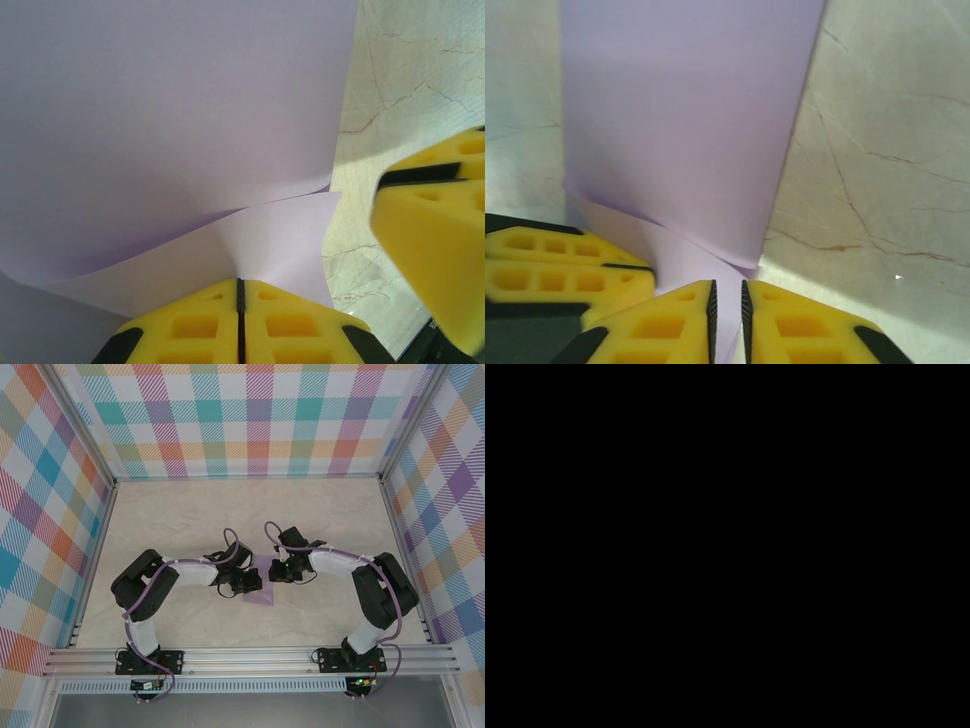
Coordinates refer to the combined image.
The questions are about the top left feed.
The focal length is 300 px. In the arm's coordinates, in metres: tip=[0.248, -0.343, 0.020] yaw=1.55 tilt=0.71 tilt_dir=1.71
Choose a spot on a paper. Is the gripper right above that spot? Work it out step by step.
Paper: pixel (189, 114)
Going straight down, the gripper lands at: (235, 291)
Offset right in the picture ≈ -0.014 m
Offset up in the picture ≈ 0.057 m
Picture right, in the arm's axes = (cos(yaw), sin(yaw)) = (cos(1.55), sin(1.55)) = (0.021, 1.000)
Picture up, in the arm's axes = (-sin(yaw), cos(yaw)) = (-1.000, 0.021)
Move = offset right × picture right + offset up × picture up = -0.014 × (0.021, 1.000) + 0.057 × (-1.000, 0.021) = (-0.057, -0.013) m
Goal = tip + move = (0.248, -0.343) + (-0.057, -0.013) = (0.191, -0.356) m
Distance to move = √((-0.057)² + (-0.013)²) = 0.058 m
Lined up (within 0.02 m)? 0.058 ≥ 0.02, so no
